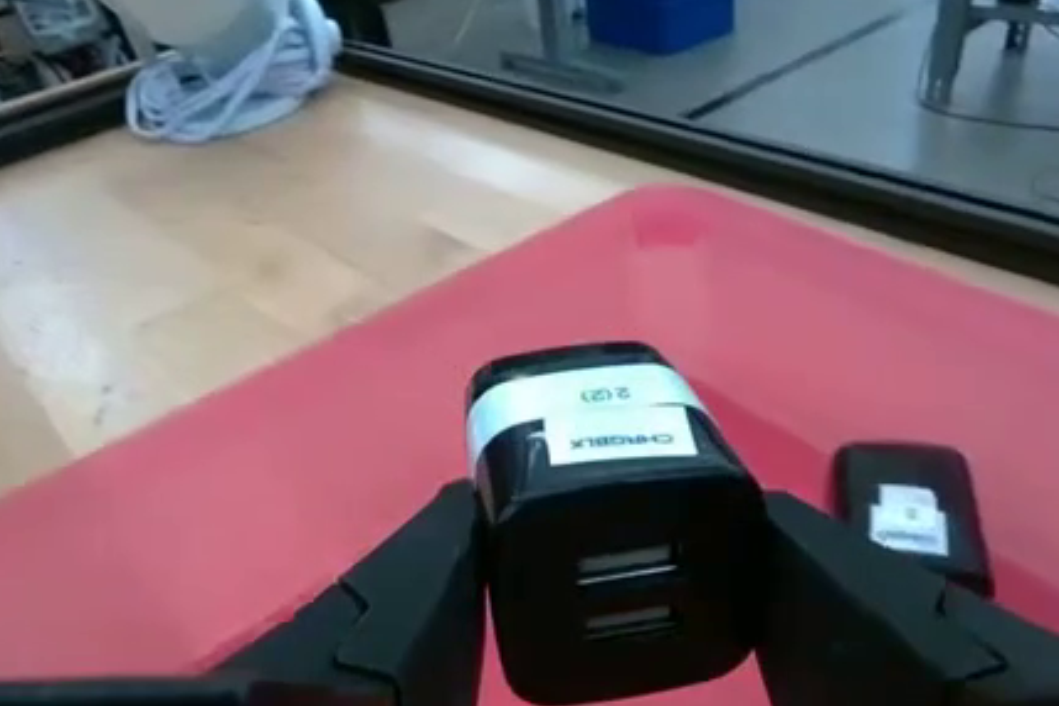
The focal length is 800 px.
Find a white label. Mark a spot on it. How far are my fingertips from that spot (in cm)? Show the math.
Where the fingertips would meet: at (611, 514), depth: about 10.9 cm
White label: at (623, 435), depth: about 9.3 cm
Ahead = object depth - fingertip depth = 9.3 - 10.9 = -1.6 cm
Right of the fingertips: about 0.0 cm
Down from the fingertips: about -1.2 cm
Distance = sqrt(ahead^2 + right^2 + down^2) = sqrt((-1.6)^2 + 0.0^2 + (-1.2)^2) = 2.0 cm
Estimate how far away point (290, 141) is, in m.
0.516
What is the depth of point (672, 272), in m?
0.259
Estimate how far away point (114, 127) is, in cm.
59.0
